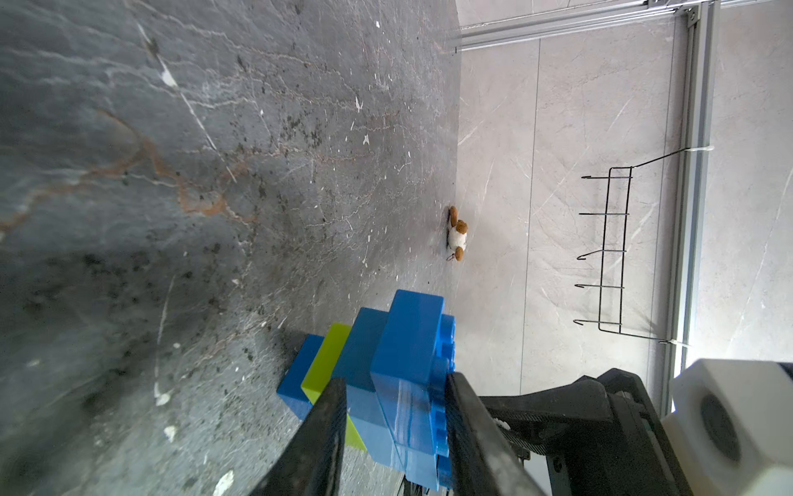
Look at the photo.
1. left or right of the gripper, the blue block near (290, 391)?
To bring the tool in line with the blue block near (290, 391), nudge it left.
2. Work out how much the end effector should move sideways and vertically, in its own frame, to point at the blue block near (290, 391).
The in-plane displacement from the gripper axis to the blue block near (290, 391) amounts to 5.1 cm left and 3.6 cm down.
